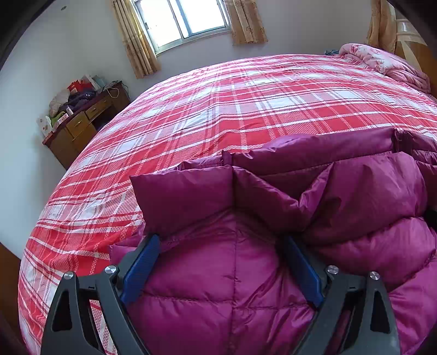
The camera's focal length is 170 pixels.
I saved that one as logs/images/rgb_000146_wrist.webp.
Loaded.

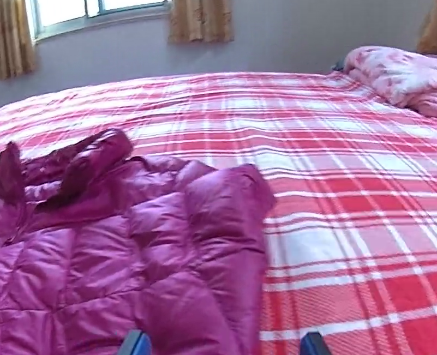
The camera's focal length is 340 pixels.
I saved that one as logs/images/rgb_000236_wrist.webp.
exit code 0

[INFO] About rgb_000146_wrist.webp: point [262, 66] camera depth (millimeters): 561
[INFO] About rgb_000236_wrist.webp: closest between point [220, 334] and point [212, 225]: point [220, 334]
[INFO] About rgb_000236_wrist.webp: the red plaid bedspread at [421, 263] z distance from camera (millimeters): 232
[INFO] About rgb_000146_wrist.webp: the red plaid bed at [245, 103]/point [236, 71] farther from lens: point [236, 71]
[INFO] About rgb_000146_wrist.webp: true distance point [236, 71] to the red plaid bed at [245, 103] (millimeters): 382
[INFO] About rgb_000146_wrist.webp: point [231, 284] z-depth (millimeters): 79
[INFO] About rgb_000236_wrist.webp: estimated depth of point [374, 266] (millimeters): 233
